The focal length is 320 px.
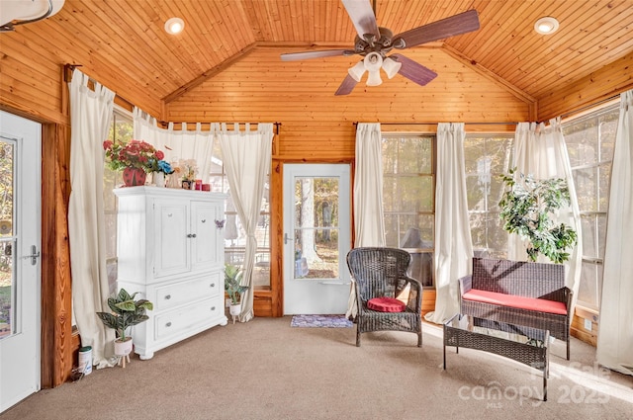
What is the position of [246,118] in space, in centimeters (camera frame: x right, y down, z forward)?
(-88, -116, 408)

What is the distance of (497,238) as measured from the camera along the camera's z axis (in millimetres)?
4066

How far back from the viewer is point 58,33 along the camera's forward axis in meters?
2.48

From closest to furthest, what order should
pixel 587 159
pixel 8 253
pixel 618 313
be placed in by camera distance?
pixel 8 253, pixel 618 313, pixel 587 159

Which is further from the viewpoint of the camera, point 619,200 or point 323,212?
point 323,212

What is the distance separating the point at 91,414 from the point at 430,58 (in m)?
4.76

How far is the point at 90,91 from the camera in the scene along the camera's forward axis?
2707mm

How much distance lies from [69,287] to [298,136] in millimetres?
2758

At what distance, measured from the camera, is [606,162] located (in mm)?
3156

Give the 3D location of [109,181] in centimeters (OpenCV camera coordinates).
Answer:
(-201, -28, 315)

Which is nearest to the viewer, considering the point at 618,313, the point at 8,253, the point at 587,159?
the point at 8,253

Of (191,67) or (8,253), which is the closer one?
(8,253)

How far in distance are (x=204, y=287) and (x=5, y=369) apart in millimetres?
1513

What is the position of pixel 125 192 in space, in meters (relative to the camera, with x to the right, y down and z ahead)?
(-1.70, -0.16, 2.89)

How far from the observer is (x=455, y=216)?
3926 mm

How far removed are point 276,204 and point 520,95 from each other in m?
3.30

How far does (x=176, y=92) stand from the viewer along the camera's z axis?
4.05 m

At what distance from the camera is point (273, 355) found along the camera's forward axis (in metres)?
2.93

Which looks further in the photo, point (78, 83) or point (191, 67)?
point (191, 67)

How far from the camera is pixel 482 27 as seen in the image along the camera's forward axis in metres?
3.40

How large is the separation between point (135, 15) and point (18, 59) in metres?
1.05

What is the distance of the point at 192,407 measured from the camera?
2162mm

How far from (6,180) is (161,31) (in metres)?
1.88
